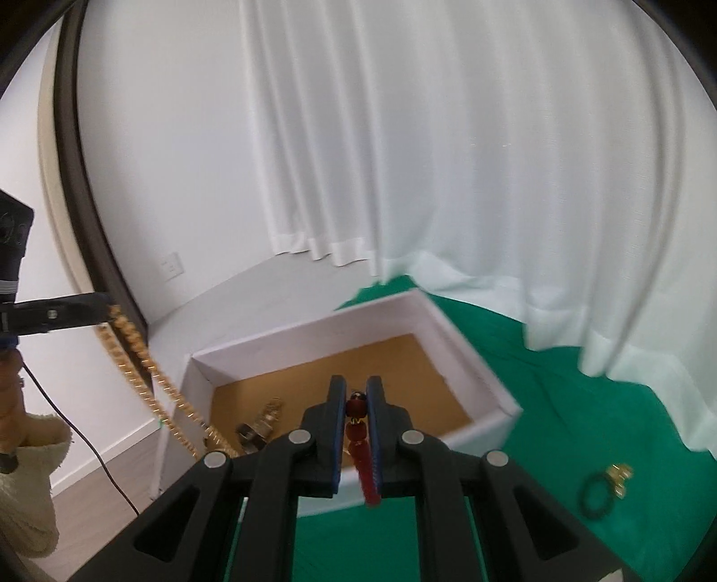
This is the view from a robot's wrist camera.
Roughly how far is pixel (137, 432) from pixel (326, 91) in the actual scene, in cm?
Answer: 183.3 centimetres.
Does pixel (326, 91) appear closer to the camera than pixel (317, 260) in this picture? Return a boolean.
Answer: True
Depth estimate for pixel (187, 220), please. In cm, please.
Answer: 85.2 centimetres.
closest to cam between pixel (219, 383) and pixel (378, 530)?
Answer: Pixel (378, 530).
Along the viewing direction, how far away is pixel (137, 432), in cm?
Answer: 108.1 centimetres.
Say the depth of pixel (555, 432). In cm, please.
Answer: 31.1 centimetres.
